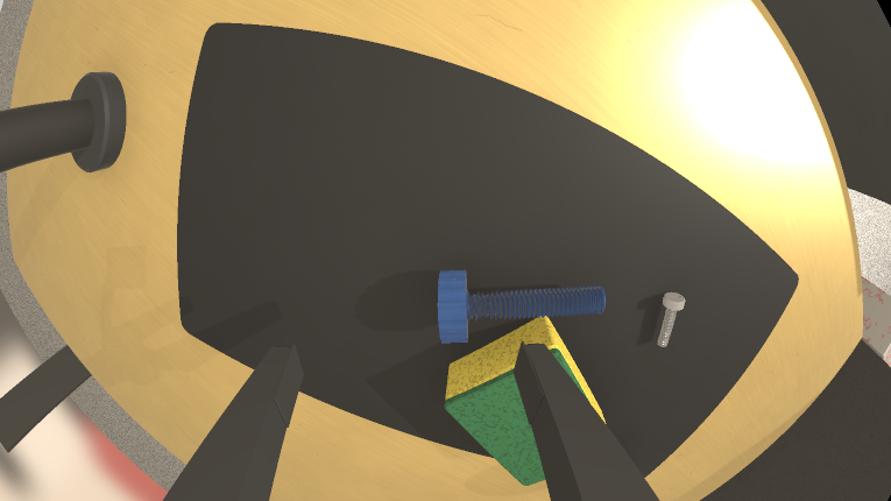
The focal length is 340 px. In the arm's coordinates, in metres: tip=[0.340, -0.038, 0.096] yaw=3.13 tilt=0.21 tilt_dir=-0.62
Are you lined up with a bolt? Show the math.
Bolt: pixel (507, 304)
Where the gripper would land: (439, 243)
Offset right in the image: about 0.038 m
Offset up in the image: about -0.023 m
Image right, in the arm's axes = (cos(yaw), sin(yaw)) = (cos(3.13), sin(3.13)) = (-1.000, 0.012)
Image up, in the arm's axes = (-sin(yaw), cos(yaw)) = (-0.012, -1.000)
Move = offset right * image right + offset up * image up = 0.038 * (-1.000, 0.012) + (-0.023) * (-0.012, -1.000) = (-0.038, 0.023) m
Goal = tip + move = (0.340, -0.038) + (-0.038, 0.023) = (0.302, -0.015) m
Distance to move = sqrt((-0.038)^2 + 0.023^2) = 0.044 m
Lined up (within 0.02 m)? 0.044 >= 0.02, so no
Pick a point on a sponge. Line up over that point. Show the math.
Sponge: pixel (499, 401)
Where the gripper would land: (439, 243)
Offset right in the image: about 0.040 m
Offset up in the image: about -0.075 m
Image right, in the arm's axes = (cos(yaw), sin(yaw)) = (cos(3.13), sin(3.13)) = (-1.000, 0.012)
Image up, in the arm's axes = (-sin(yaw), cos(yaw)) = (-0.012, -1.000)
Move = offset right * image right + offset up * image up = 0.040 * (-1.000, 0.012) + (-0.075) * (-0.012, -1.000) = (-0.039, 0.075) m
Goal = tip + move = (0.340, -0.038) + (-0.039, 0.075) = (0.301, 0.037) m
Distance to move = sqrt((-0.039)^2 + 0.075^2) = 0.085 m
Lined up already (within 0.02 m)? 0.085 >= 0.02, so no
